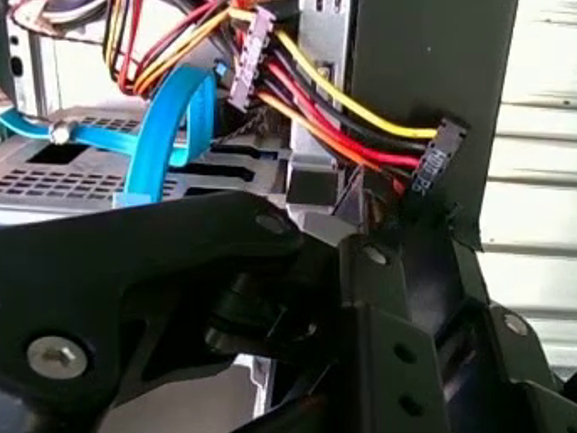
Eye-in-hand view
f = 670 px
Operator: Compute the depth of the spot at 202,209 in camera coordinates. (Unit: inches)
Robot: 4.4 in.
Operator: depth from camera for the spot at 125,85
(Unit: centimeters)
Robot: 27.5 cm.
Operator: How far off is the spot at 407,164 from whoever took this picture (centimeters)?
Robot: 15.1 cm.
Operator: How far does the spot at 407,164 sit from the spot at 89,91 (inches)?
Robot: 8.8 in.
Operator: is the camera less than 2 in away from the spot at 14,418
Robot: No.
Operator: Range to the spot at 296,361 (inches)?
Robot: 4.6 in.
